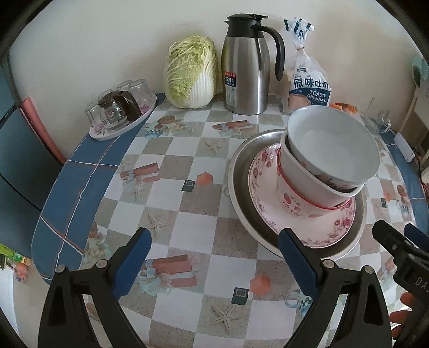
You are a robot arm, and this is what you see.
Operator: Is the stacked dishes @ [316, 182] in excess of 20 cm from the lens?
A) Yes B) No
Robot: B
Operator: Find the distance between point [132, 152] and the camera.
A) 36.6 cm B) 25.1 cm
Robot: A
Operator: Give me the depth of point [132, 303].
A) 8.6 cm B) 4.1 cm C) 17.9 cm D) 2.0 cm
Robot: C
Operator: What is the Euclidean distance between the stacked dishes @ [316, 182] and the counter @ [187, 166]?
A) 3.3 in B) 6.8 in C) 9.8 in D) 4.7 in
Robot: C
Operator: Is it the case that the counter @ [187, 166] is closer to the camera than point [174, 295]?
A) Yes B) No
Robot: B
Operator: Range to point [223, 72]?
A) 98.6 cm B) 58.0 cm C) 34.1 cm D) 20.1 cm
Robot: C
